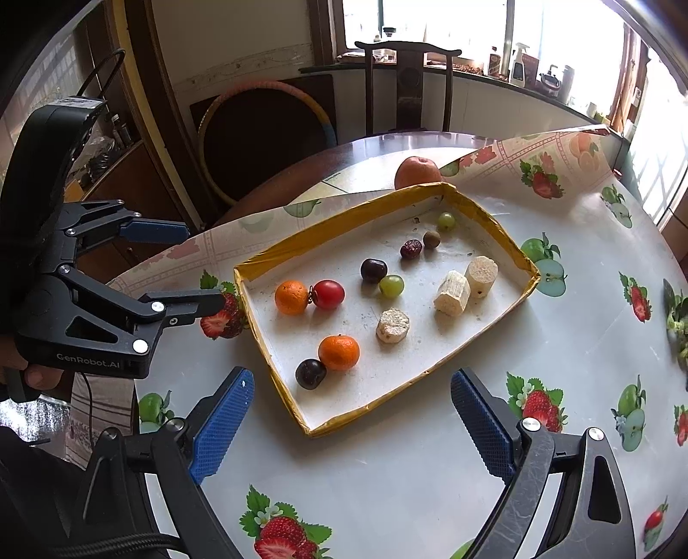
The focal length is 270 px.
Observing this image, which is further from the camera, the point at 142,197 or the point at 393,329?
the point at 142,197

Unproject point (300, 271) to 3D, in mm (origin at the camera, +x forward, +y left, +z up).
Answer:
(305, 59, 29)

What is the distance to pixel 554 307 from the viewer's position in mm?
258

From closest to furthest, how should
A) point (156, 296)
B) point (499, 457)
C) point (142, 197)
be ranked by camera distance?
point (499, 457) < point (156, 296) < point (142, 197)

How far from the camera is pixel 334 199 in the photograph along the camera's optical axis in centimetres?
35.1

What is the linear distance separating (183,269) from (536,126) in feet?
5.07

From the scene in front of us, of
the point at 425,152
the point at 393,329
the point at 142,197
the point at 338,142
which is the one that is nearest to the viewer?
the point at 393,329

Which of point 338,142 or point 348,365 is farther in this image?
point 338,142

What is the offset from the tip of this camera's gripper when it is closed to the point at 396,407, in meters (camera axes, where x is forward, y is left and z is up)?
(0.090, -0.039, -0.063)

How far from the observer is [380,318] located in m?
0.27

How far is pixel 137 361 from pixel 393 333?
0.673 feet

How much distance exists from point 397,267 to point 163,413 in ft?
1.07

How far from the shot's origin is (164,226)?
0.16 metres

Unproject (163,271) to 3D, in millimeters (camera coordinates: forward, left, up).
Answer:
(265, 231, 30)

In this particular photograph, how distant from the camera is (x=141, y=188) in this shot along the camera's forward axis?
79.4 centimetres

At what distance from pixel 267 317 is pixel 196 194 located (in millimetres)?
1407

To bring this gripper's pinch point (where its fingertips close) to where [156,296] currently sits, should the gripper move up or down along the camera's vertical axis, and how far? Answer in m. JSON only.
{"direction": "up", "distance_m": 0.036}

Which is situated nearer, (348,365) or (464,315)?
(348,365)

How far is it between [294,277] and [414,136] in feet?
1.78

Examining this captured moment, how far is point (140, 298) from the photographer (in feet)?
0.33

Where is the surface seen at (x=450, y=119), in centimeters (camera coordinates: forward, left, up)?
(102.0, -48.8, 86.6)

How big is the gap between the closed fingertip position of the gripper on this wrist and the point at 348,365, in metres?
0.09

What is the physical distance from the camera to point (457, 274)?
0.26 meters

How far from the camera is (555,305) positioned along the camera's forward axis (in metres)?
0.26

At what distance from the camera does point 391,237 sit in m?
0.33

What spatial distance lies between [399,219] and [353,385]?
0.22 meters

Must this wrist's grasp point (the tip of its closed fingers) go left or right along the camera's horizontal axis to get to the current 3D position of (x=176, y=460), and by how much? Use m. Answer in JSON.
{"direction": "left", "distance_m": 0.050}
